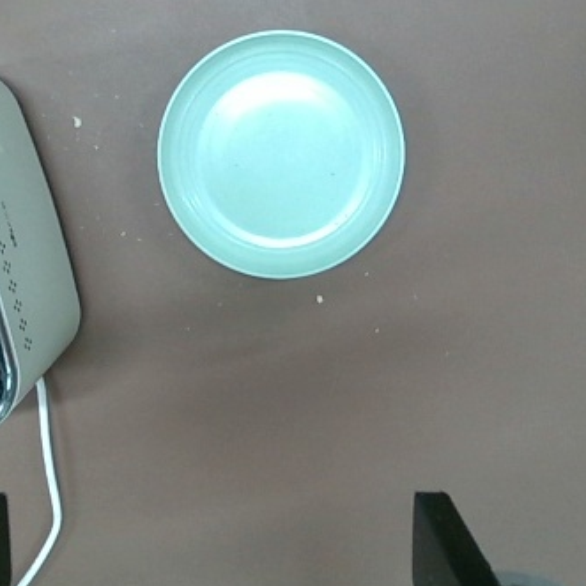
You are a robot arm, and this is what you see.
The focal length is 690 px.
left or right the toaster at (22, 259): left
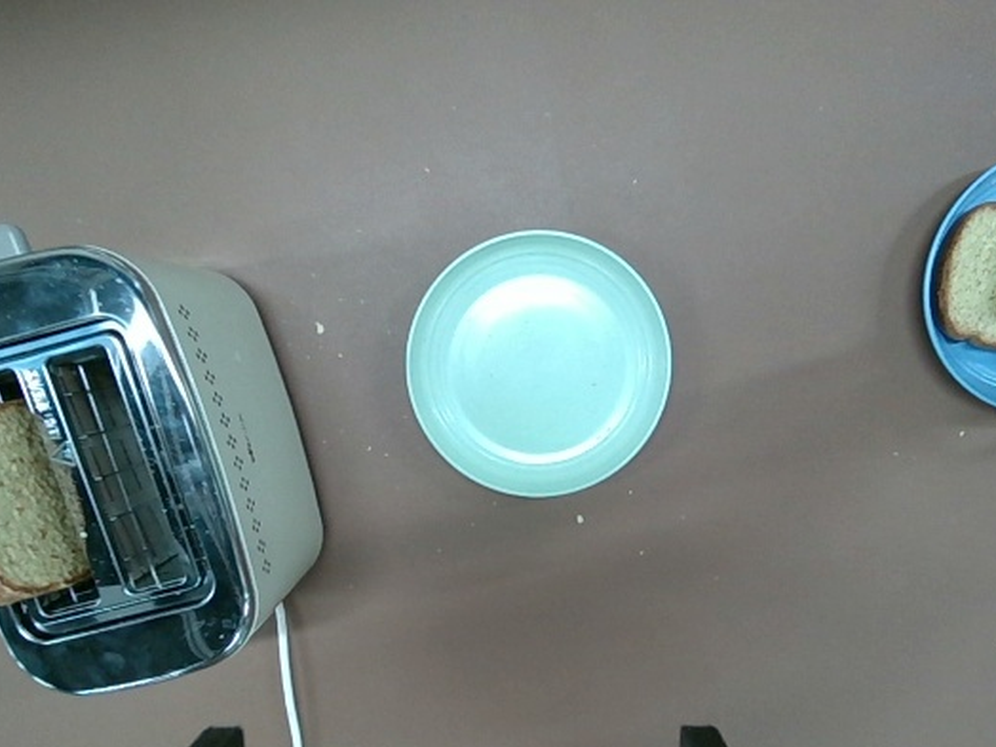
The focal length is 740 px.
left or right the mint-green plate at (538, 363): right
